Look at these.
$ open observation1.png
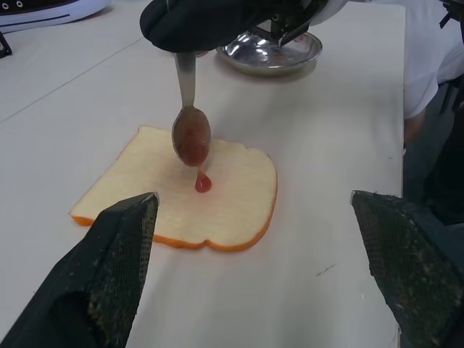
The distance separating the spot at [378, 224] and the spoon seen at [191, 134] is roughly twelve centimetres.
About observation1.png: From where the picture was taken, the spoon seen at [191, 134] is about eighteen centimetres away.
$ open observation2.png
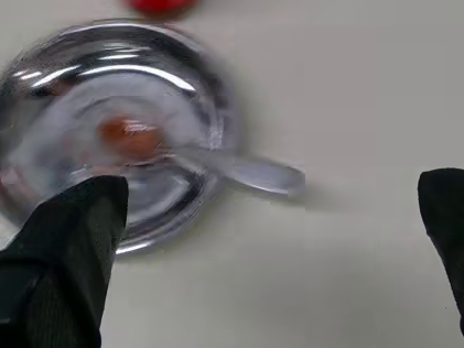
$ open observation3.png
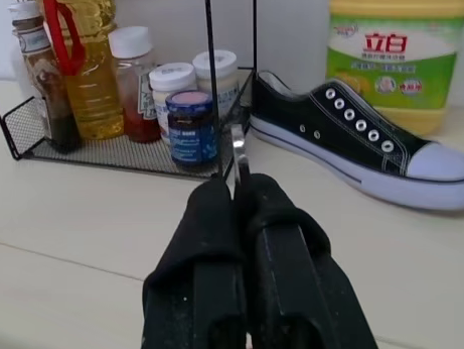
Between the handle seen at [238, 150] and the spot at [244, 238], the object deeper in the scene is the handle seen at [238, 150].
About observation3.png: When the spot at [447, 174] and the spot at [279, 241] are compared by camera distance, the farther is the spot at [447, 174].
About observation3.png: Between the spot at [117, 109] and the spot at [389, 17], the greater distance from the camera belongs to the spot at [117, 109].
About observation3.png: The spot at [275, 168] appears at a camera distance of forty-seven centimetres.
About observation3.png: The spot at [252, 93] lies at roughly fifty-three centimetres from the camera.
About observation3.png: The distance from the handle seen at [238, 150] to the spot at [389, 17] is forty centimetres.
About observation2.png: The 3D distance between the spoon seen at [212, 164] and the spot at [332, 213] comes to seven centimetres.
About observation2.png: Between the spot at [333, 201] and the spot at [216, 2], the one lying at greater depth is the spot at [216, 2].
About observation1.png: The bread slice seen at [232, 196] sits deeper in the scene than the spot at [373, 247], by twelve centimetres.
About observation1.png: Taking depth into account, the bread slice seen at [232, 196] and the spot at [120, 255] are fourteen centimetres apart.
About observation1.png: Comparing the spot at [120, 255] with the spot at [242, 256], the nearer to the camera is the spot at [120, 255].
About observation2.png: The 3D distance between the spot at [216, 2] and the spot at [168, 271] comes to eighteen centimetres.
